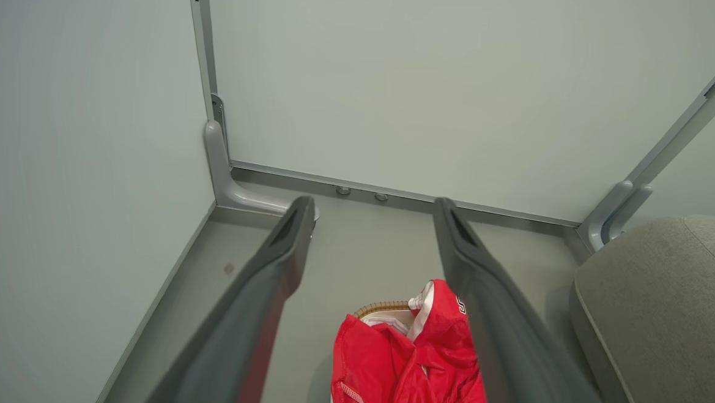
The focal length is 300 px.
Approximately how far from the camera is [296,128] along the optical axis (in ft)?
2.072

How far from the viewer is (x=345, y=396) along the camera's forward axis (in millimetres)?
332

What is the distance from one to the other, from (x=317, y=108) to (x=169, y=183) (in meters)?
0.304

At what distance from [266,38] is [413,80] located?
27.5 cm

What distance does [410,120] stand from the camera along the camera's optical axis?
0.608m

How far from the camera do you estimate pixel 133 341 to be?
401 mm

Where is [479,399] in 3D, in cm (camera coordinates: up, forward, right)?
(-24.9, 37.3, 15.3)

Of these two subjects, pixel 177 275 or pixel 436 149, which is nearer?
pixel 177 275

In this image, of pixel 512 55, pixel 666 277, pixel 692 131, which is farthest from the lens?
pixel 692 131

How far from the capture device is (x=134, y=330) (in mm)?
405

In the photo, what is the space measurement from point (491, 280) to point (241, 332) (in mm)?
59

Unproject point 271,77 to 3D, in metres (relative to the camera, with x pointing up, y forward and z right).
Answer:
(0.236, 0.558, -0.162)

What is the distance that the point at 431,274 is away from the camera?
668mm

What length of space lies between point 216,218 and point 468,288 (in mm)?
681

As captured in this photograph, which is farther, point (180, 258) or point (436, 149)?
point (436, 149)

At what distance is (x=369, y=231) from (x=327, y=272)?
15.8cm

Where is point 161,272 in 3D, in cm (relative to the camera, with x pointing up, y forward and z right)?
(-10.5, 44.6, -29.0)

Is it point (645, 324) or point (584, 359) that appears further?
point (584, 359)

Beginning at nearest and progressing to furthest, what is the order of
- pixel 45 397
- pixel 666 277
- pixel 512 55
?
pixel 45 397
pixel 666 277
pixel 512 55

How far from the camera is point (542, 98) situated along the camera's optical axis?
563 millimetres

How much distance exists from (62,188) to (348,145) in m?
0.481

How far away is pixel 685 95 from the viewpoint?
0.540m

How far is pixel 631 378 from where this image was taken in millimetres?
428
